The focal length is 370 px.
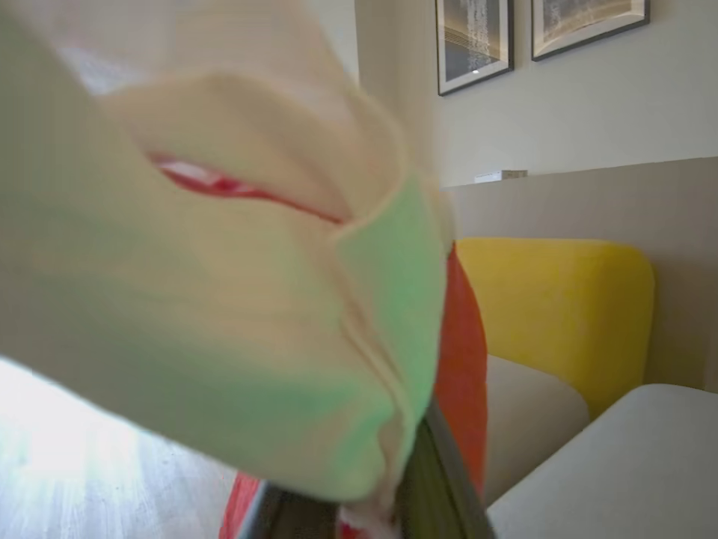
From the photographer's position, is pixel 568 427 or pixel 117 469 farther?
pixel 117 469

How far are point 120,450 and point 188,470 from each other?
35.4cm

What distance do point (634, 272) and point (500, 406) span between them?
0.479 metres

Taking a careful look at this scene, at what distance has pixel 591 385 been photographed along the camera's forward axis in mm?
898

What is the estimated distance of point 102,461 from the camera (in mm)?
1307

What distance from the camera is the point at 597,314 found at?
926 mm

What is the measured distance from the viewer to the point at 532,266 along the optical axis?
1.060 meters

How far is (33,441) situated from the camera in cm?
147.1

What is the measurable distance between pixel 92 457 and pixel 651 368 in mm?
1819

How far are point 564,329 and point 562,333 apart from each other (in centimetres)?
1.2

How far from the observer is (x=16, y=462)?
1.333 meters

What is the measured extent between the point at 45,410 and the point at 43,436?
286mm

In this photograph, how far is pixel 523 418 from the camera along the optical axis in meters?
0.730

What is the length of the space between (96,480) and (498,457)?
51.06 inches

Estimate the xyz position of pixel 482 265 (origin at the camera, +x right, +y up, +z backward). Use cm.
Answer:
(40.3, 1.3, -120.0)

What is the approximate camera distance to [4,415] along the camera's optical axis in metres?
1.700

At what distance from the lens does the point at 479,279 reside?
118.3 cm

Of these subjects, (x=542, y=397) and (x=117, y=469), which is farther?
(x=117, y=469)

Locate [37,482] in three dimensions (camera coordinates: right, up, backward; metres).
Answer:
(-1.081, -0.715, -1.214)

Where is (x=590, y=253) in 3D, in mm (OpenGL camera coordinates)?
(609, 42, -958)
